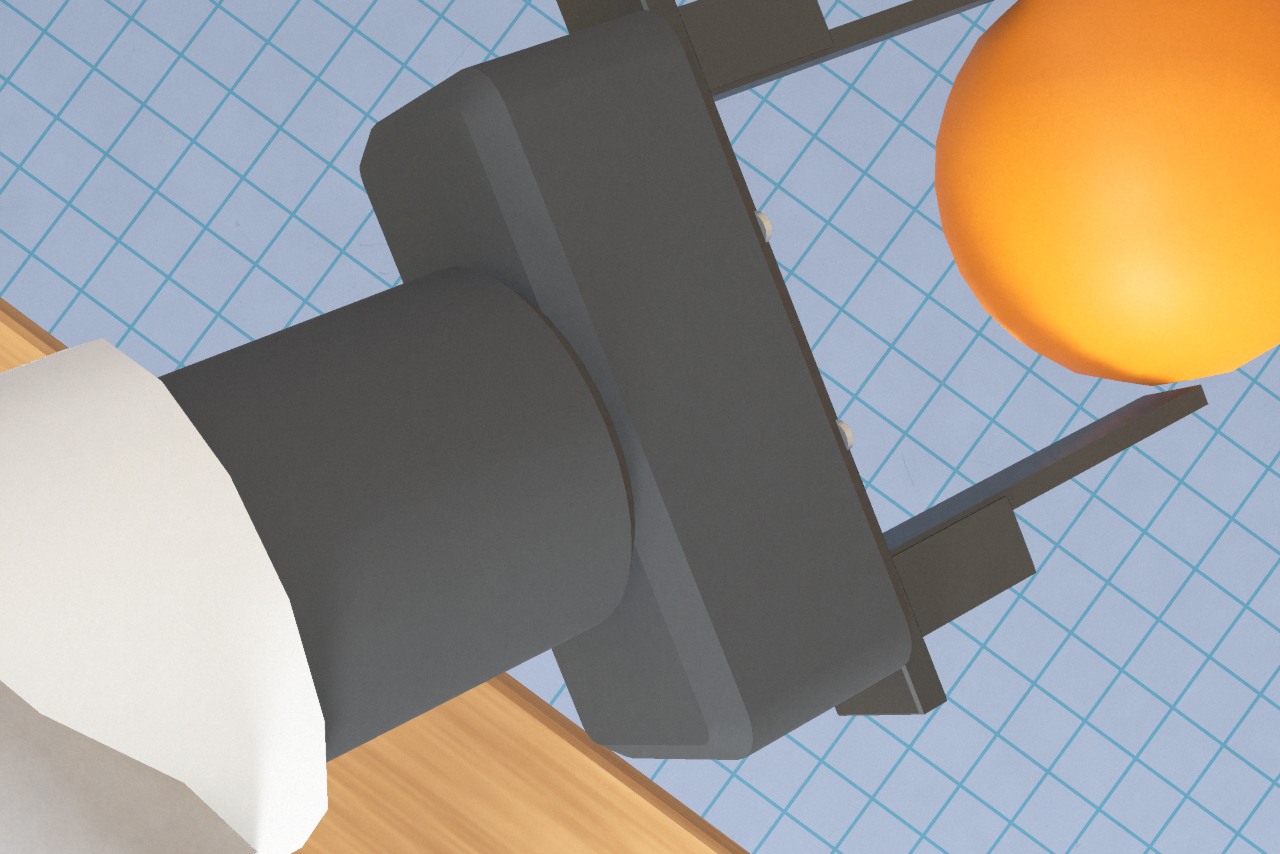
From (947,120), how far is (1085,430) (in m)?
0.06

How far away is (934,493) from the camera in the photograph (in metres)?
1.45

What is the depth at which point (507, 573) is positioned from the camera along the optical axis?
11.08 inches

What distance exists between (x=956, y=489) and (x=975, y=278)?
108.8cm

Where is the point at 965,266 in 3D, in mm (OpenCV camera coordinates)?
(58, -29, 376)

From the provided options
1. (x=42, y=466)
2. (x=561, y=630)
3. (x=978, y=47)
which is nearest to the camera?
(x=42, y=466)

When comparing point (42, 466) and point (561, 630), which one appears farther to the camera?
point (561, 630)

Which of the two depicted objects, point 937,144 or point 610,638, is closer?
point 610,638

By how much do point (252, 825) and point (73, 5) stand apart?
1.29 meters

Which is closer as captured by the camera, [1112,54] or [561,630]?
[561,630]

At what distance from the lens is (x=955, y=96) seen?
0.37 m

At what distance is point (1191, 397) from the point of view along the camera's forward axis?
37.4cm

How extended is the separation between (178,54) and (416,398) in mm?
1242

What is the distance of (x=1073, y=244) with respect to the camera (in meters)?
0.35

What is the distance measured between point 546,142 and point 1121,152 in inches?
4.06

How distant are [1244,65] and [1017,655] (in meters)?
1.13

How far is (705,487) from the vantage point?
0.991ft

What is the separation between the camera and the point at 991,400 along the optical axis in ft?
4.76

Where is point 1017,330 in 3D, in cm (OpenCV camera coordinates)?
(6.7, -1.7, 37.5)

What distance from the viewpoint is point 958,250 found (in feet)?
1.23

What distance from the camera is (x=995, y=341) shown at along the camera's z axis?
4.762 feet

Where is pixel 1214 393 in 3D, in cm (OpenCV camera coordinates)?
(39.4, -2.3, 145.0)

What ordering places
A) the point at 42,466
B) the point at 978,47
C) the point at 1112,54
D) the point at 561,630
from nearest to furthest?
the point at 42,466, the point at 561,630, the point at 1112,54, the point at 978,47
